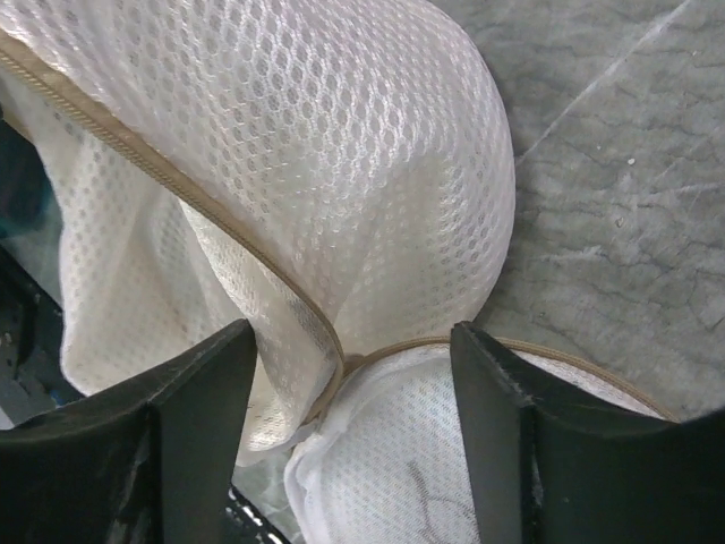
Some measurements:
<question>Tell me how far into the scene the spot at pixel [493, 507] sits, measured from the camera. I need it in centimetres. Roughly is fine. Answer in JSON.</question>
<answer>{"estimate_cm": 10}</answer>
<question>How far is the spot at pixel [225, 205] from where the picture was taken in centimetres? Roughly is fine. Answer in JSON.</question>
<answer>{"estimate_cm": 12}</answer>
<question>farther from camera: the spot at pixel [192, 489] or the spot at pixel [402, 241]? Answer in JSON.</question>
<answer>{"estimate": "spot at pixel [402, 241]"}</answer>
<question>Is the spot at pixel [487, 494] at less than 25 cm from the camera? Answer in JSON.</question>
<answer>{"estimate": true}</answer>
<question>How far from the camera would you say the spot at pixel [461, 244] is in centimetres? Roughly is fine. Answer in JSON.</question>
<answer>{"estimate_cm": 15}</answer>
